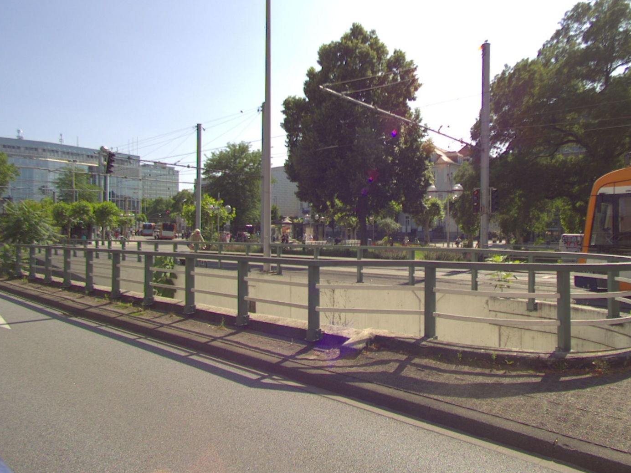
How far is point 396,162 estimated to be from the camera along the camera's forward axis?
1148 inches

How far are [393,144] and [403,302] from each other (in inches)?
940

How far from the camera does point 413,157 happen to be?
2821cm

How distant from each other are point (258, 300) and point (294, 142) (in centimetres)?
2115

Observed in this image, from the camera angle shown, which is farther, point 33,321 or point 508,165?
point 508,165

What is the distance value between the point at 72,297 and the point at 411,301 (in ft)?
26.6

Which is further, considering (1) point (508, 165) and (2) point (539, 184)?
(1) point (508, 165)

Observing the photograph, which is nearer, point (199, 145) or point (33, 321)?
point (33, 321)

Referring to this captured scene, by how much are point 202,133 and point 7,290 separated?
2438 centimetres

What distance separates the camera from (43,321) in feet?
29.6

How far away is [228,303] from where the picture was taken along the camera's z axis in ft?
47.2

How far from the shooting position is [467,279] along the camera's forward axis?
55.3ft

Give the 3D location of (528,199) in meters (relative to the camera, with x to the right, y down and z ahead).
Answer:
(15.19, -2.54, 31.53)

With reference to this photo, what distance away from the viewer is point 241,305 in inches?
548

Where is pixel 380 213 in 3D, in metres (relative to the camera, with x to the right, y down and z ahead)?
(5.02, -1.71, 34.60)

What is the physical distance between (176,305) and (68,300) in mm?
5644

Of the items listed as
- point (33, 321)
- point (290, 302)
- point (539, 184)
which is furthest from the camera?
point (539, 184)

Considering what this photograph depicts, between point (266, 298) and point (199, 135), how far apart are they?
88.2 ft

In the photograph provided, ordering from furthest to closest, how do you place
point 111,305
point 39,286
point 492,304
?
point 39,286
point 111,305
point 492,304

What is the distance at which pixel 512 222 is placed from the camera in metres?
45.4

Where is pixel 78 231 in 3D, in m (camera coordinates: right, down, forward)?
(-31.23, -0.60, 61.79)

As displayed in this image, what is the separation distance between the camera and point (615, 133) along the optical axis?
27080 mm

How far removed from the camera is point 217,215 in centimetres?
3689
